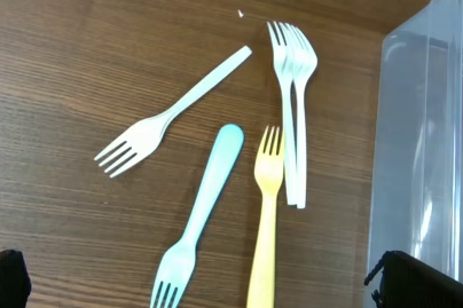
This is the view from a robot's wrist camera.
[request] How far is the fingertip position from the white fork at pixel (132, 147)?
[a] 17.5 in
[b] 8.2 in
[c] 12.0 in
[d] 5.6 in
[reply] [b] 8.2 in
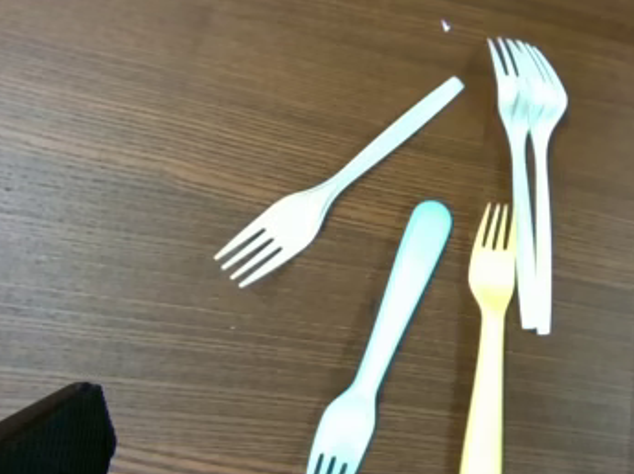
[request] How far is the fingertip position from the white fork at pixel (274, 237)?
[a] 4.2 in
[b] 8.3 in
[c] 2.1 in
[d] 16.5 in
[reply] [b] 8.3 in
